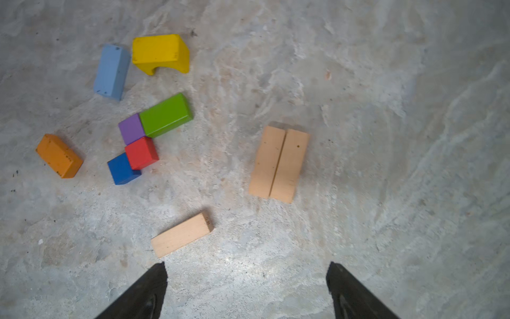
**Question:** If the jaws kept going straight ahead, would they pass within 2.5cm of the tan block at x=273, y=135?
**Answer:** nope

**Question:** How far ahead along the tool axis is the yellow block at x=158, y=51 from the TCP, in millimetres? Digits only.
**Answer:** 182

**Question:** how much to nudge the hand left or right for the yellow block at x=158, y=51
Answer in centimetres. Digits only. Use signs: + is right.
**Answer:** -9.8

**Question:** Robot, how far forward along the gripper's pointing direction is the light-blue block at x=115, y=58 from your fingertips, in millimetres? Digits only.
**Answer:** 206

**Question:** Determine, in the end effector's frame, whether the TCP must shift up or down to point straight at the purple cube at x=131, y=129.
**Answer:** up

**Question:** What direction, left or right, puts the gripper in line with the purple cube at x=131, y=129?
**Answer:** left

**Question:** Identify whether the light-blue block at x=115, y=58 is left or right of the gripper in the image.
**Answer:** left

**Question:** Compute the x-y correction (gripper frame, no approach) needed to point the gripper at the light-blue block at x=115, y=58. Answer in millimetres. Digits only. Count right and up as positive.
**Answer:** [-164, 107]

